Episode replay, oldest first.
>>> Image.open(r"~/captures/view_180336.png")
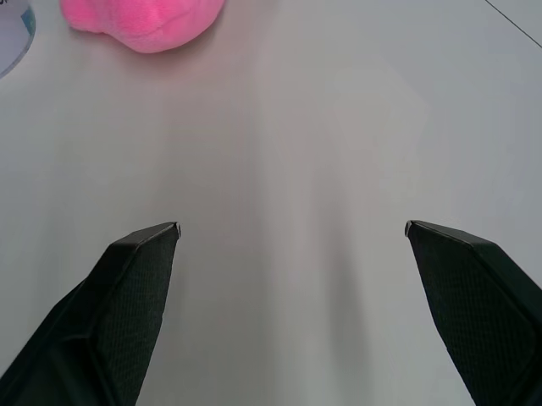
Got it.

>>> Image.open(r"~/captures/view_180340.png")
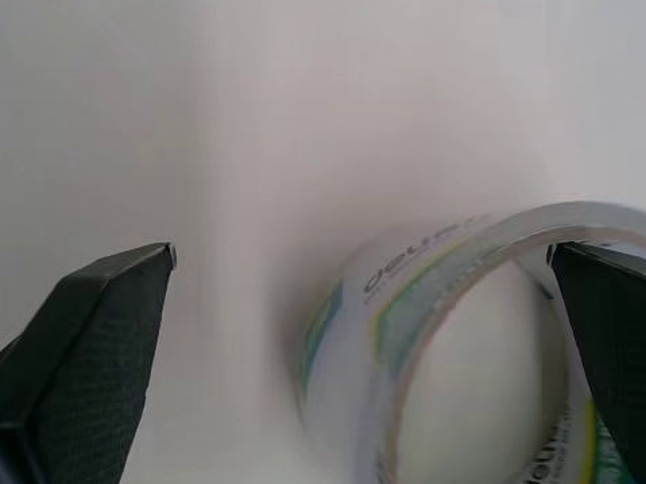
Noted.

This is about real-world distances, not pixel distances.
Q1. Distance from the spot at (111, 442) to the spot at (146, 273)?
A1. About 1.0 inches apart.

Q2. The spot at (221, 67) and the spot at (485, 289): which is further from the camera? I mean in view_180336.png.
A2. The spot at (221, 67) is the more distant one.

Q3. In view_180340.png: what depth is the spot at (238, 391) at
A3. Depth: 5.1 inches.

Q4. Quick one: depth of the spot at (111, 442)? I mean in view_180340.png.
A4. The spot at (111, 442) sits about 2.9 inches away.

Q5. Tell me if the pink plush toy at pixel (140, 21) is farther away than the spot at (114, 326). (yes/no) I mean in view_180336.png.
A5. yes

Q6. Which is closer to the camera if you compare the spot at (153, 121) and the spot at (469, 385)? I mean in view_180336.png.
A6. The spot at (469, 385) is nearer.

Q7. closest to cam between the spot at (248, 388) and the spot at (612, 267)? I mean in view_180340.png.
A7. The spot at (612, 267), I think.

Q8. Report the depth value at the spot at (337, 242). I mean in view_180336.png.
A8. Somewhere near 6.5 inches.

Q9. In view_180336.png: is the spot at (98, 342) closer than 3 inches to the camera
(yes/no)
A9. yes

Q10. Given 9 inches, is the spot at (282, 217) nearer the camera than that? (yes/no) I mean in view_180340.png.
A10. yes

